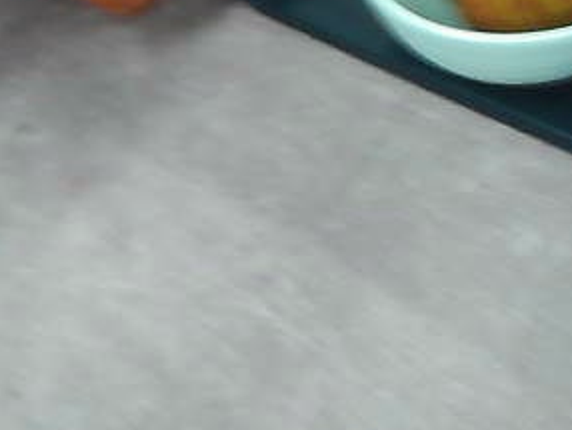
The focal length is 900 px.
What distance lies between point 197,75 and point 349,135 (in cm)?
7.4

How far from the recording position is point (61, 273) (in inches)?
13.76

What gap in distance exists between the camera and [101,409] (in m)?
0.319

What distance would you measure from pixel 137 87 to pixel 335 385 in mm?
159

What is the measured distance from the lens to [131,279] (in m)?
0.341

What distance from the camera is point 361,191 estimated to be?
0.334 m

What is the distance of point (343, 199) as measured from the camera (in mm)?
335

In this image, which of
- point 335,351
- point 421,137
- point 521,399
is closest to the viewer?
point 521,399

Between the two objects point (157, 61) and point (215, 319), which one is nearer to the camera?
point (215, 319)

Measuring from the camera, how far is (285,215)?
33.7 cm

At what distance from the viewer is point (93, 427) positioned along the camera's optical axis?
31.7 centimetres

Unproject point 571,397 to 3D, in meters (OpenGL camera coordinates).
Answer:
(0.087, -0.056, -0.285)

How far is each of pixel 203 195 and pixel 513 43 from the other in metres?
0.130

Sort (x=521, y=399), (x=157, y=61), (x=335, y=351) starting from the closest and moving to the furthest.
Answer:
(x=521, y=399)
(x=335, y=351)
(x=157, y=61)

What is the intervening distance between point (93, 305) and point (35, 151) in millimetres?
82

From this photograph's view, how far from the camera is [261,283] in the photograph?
0.327 metres

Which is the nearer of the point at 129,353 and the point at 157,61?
the point at 129,353

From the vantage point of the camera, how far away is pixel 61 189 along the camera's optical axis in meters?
0.368

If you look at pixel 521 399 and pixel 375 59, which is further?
pixel 375 59

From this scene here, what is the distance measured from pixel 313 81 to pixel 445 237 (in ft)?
0.285

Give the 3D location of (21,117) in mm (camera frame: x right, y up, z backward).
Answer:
(-117, 44, -392)

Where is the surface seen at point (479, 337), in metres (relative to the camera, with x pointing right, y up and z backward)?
(0.063, -0.040, -0.300)

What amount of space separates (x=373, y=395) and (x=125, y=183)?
0.134 metres
